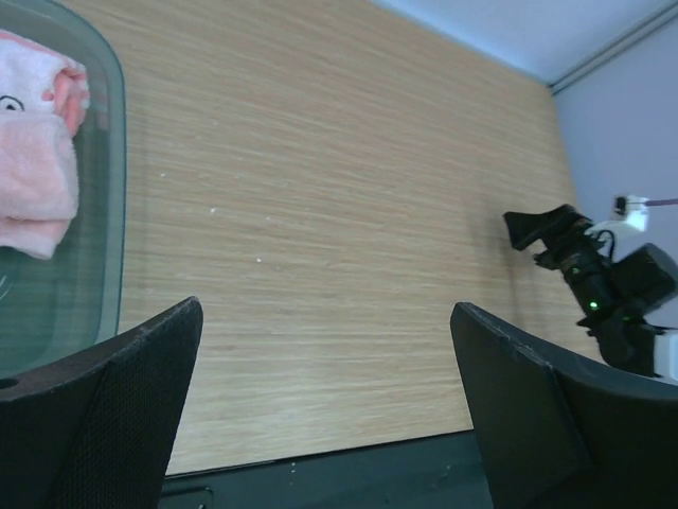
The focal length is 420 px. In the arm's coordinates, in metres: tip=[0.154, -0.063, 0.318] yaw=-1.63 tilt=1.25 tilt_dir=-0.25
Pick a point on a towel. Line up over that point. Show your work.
Towel: pixel (38, 170)
Spot straight below the gripper: (183, 364)
Gap right in the picture ≈ -0.133 m
Gap up in the picture ≈ 0.130 m
Picture right, in the arm's axes = (cos(yaw), sin(yaw)) = (cos(-1.63), sin(-1.63)) = (-0.059, -0.998)
Picture up, in the arm's axes = (-sin(yaw), cos(yaw)) = (0.998, -0.059)
Move = gap right * picture right + gap up * picture up = -0.133 * (-0.059, -0.998) + 0.130 * (0.998, -0.059) = (0.138, 0.125) m
New position = tip + move = (0.154, -0.063) + (0.138, 0.125) = (0.292, 0.062) m
Length of the move = sqrt(0.138^2 + 0.125^2) = 0.186 m
Lined up before moving (within 0.02 m)? 0.186 >= 0.02, so no
